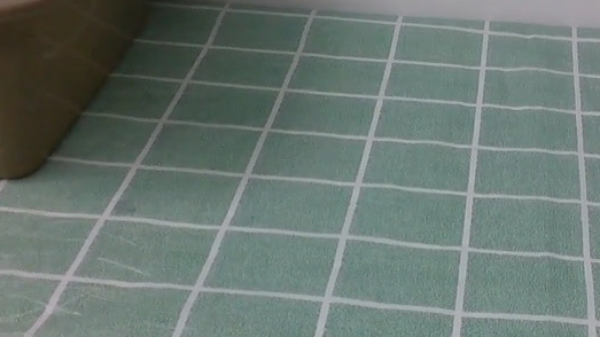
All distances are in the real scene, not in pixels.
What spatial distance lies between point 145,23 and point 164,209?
177 millimetres

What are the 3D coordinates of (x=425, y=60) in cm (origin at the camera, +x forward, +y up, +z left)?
(54.1, 5.6, -6.5)

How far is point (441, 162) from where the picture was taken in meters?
0.456

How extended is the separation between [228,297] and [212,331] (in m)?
0.019

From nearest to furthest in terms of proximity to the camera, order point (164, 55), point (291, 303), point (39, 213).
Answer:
point (291, 303) → point (39, 213) → point (164, 55)

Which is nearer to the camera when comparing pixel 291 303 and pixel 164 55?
pixel 291 303

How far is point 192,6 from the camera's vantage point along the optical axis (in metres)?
0.598

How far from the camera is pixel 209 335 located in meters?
0.363

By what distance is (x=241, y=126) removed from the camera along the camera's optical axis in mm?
486

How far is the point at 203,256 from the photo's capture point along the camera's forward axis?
40.2 cm

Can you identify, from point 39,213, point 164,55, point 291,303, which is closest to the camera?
point 291,303

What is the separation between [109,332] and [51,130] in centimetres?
12.1

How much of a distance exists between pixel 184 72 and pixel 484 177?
17.0cm

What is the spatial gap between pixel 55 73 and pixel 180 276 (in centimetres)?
10.5

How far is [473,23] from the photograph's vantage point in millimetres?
577

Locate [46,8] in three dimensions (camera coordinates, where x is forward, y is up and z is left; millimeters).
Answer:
(386, 56, 88)

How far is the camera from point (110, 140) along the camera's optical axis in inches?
18.79

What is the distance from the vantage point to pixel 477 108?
1.630ft

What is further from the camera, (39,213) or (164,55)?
(164,55)

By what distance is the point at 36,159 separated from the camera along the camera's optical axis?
0.449 metres

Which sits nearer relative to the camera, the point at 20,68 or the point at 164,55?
the point at 20,68

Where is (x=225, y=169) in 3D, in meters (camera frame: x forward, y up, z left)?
(0.455, 0.000, 0.032)

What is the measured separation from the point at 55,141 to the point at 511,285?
0.206m
